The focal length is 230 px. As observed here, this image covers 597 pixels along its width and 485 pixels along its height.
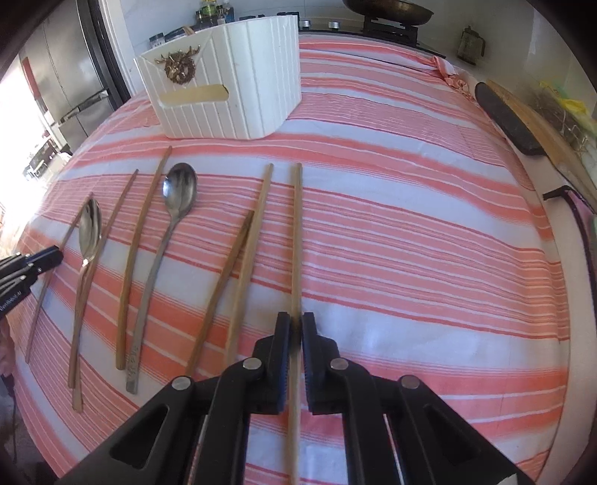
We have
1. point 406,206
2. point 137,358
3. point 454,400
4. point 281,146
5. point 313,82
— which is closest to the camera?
point 454,400

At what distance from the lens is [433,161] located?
182 mm

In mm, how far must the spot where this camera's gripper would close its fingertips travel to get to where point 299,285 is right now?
21

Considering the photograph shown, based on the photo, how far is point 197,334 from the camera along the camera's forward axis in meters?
0.124

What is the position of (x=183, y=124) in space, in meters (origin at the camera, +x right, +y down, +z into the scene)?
(-0.125, -0.150, 0.204)

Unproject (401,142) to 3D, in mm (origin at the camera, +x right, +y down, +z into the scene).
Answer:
(110, -118, 196)

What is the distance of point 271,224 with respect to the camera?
15.8 cm

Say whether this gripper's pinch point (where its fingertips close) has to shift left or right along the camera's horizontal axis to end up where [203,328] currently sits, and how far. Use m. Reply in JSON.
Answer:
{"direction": "left", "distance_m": 0.055}

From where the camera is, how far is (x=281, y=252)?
0.483 ft

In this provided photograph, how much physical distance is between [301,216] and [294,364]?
0.097 meters

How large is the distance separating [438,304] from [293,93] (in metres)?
0.255

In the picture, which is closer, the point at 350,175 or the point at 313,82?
the point at 350,175

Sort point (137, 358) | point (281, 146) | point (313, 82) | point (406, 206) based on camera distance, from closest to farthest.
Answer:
point (137, 358)
point (406, 206)
point (281, 146)
point (313, 82)

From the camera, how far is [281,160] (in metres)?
0.187

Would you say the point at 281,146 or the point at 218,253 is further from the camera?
the point at 281,146

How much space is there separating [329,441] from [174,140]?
0.323m

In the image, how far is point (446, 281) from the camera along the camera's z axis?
0.427 ft

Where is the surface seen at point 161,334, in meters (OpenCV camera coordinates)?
(-0.085, 0.049, 0.124)

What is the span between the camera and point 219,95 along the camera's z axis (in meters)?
0.163

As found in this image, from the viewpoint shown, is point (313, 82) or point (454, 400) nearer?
point (454, 400)

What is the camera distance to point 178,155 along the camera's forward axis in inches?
8.17

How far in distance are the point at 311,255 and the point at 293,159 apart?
0.095 metres

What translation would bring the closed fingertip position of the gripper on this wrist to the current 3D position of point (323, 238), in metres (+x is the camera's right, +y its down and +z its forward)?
(0.018, -0.049, 0.021)

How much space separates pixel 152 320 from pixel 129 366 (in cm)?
3.9

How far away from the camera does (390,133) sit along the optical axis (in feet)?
0.665

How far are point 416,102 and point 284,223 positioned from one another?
11.61 inches

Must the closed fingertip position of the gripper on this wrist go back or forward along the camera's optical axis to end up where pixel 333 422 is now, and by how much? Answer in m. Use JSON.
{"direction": "back", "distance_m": 0.031}
